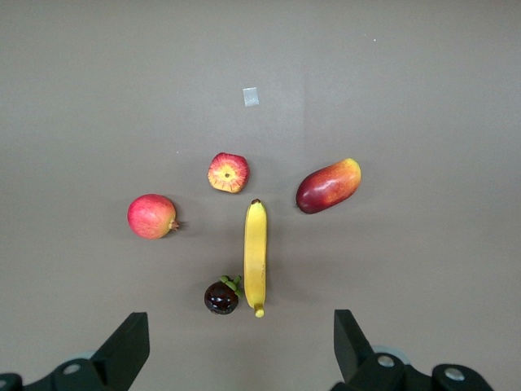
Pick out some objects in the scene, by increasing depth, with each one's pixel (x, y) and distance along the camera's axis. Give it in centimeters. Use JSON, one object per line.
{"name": "red apple", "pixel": [228, 173], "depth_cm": 50.6}
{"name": "red mango", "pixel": [328, 186], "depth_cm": 50.7}
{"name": "red apple", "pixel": [152, 216], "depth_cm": 51.7}
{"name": "yellow banana", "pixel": [256, 229], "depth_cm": 54.0}

